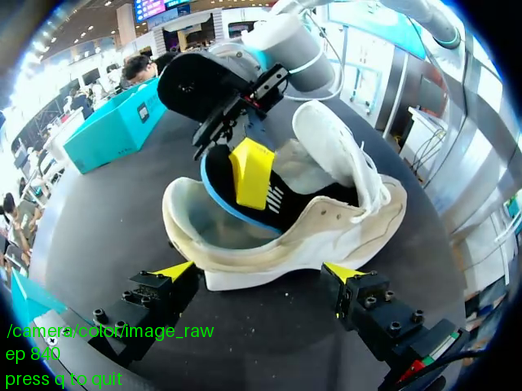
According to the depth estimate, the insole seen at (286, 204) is 5.1 inches from the camera.
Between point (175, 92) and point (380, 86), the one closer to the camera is point (175, 92).
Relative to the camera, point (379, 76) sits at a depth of 56.1 inches.
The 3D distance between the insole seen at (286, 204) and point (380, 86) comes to 88.6 inches.
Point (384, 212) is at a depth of 5.8 inches.
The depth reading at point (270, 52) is 7.0 inches.
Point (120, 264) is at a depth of 7.3 inches.
